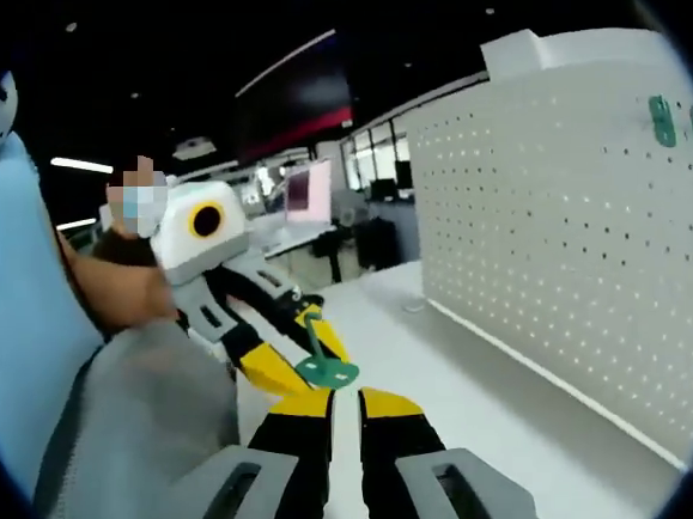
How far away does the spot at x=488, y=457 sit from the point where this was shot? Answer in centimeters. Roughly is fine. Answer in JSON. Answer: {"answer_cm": 16}
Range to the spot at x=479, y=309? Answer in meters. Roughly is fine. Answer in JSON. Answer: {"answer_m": 0.35}
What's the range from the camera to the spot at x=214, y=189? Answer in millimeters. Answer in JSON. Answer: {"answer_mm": 158}
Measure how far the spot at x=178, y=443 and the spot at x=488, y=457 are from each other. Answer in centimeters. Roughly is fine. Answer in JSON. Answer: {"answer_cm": 33}
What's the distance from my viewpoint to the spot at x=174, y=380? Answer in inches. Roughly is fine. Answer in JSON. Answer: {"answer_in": 9}
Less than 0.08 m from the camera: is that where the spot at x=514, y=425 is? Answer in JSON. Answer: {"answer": false}
